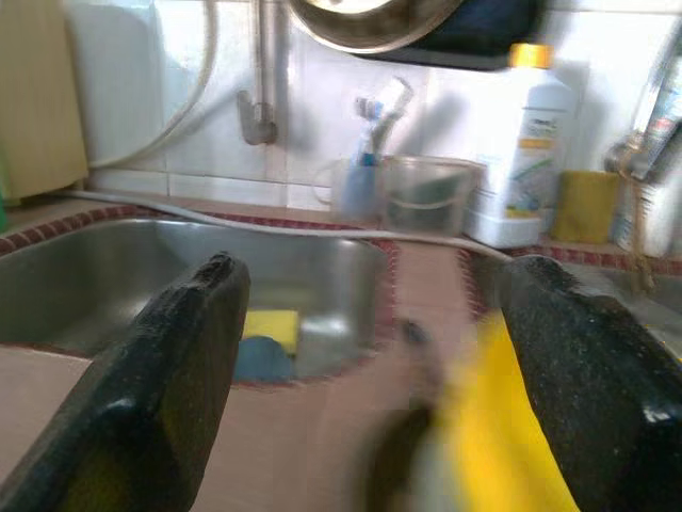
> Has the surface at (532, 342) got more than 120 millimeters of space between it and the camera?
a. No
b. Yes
a. No
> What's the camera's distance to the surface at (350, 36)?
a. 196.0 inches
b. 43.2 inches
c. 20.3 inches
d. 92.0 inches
c. 20.3 inches
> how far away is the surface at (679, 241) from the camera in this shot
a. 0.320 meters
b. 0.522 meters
b. 0.522 meters
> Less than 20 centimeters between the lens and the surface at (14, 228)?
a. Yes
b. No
b. No
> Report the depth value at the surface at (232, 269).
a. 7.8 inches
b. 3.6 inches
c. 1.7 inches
b. 3.6 inches
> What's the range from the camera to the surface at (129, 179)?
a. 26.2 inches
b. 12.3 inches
a. 26.2 inches
